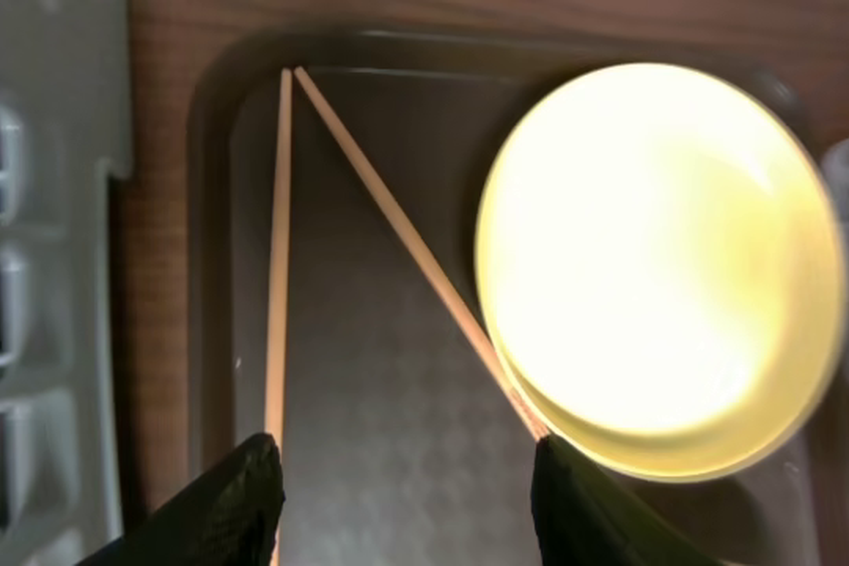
I want a half-size crop that includes the yellow plate at <664, 277>. Which half do I discard, right or left?
(A) left (B) right
=> A
If the image were mirrored left to right before planning, on which side, right or left, would the yellow plate at <664, 277> appear?
(A) right (B) left
=> B
